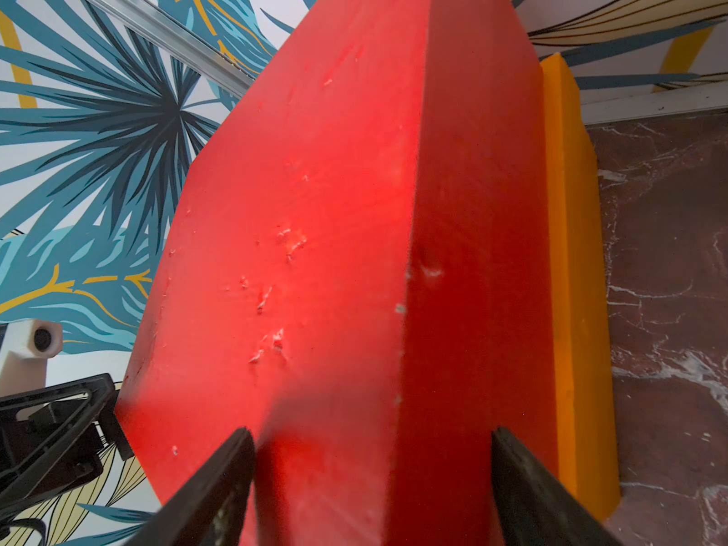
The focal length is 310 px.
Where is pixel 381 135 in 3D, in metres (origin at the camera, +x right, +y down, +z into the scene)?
(0.005, -0.040, 0.094)

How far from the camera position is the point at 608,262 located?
0.239 metres

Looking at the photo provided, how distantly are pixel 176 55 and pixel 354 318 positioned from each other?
0.572 meters

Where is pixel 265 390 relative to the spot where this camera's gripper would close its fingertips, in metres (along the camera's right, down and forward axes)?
(-0.035, -0.013, 0.008)

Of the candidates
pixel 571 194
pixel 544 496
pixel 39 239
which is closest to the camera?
pixel 544 496

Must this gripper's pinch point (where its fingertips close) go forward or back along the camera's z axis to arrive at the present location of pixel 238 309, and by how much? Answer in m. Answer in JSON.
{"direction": "forward", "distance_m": 0.046}

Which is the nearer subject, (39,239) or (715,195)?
(715,195)

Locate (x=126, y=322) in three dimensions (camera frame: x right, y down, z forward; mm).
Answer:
(-382, 74, 501)

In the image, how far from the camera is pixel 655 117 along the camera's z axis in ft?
0.826

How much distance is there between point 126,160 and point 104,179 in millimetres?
40

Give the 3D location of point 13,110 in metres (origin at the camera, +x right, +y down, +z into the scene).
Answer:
(-0.436, -0.189, 0.386)

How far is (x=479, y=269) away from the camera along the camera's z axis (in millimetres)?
97

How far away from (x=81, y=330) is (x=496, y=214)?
599mm

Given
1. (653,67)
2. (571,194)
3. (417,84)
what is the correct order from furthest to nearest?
(653,67)
(571,194)
(417,84)

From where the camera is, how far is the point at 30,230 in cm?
41.4

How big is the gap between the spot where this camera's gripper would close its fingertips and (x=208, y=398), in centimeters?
8.7

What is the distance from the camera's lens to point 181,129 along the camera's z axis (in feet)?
1.622

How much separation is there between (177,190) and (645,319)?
0.606m

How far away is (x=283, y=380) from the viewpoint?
0.318 ft

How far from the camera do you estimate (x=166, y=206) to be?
0.502 meters

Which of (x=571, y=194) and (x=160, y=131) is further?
(x=160, y=131)

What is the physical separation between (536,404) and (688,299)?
17.5cm

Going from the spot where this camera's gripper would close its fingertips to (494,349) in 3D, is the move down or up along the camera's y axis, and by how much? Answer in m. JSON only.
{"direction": "up", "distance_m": 0.027}

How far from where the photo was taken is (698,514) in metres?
0.179

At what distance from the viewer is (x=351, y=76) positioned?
0.120m

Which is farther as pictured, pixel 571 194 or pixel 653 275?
pixel 653 275

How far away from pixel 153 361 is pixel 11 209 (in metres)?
0.360
